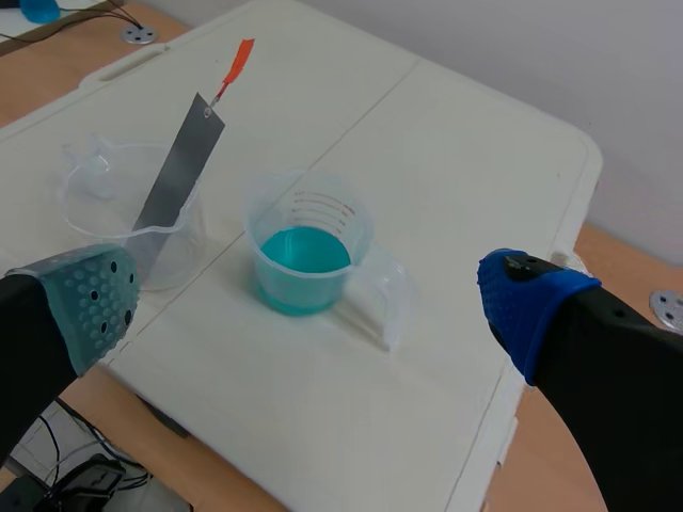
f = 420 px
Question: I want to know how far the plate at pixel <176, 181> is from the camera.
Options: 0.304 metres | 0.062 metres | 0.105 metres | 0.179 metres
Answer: 0.304 metres

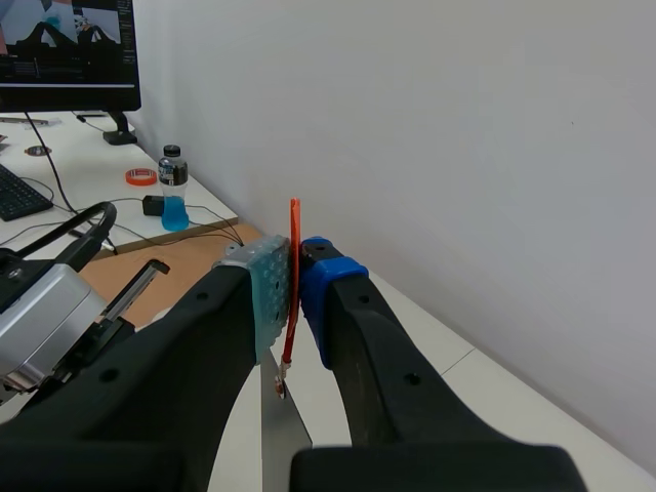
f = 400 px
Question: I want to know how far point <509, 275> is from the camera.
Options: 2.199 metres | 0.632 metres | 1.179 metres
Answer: 0.632 metres

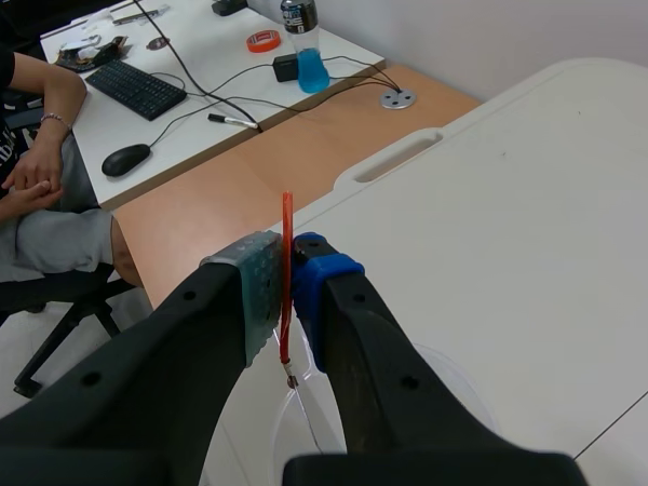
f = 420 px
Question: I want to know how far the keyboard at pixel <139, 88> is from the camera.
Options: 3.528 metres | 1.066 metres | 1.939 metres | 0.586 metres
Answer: 1.066 metres

